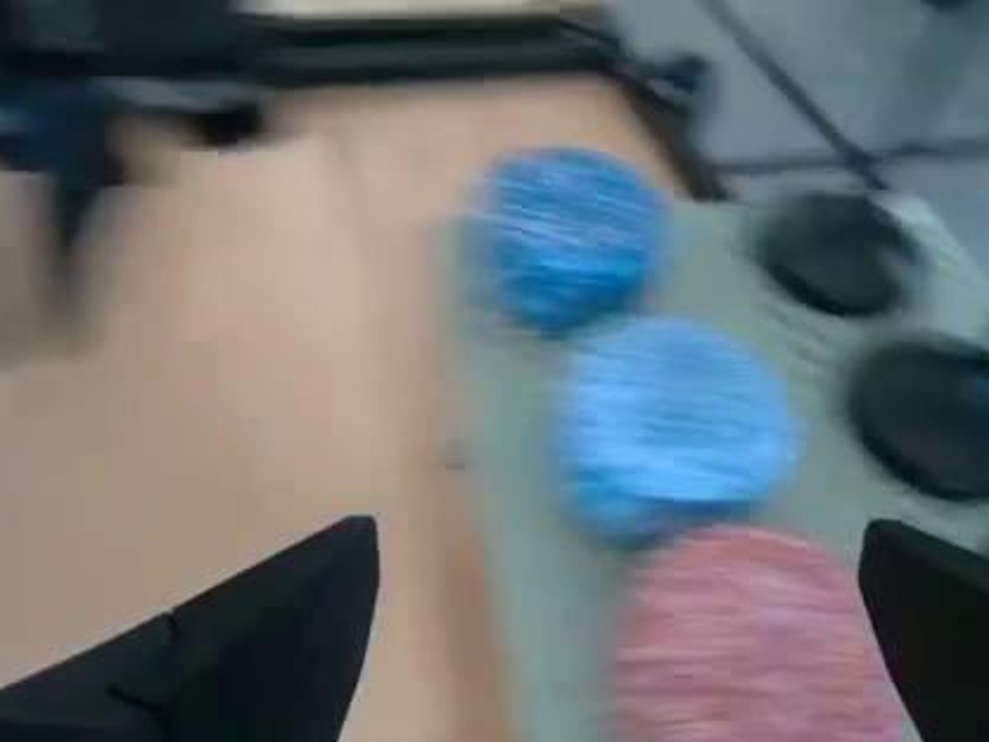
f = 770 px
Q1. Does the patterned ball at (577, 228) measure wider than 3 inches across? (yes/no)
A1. no

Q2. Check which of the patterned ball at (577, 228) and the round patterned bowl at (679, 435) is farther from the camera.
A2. the patterned ball

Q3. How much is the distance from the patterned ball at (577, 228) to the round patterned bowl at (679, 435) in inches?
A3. 3.0 inches

